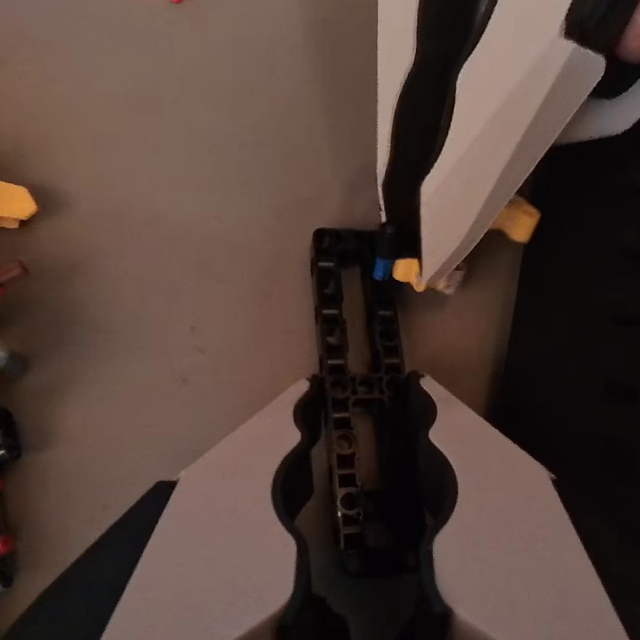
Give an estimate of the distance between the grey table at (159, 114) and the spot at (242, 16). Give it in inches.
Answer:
Roughly 2 inches.
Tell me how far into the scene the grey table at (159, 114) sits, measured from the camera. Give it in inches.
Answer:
Roughly 8 inches.
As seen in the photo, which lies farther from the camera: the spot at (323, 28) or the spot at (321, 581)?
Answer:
The spot at (323, 28).
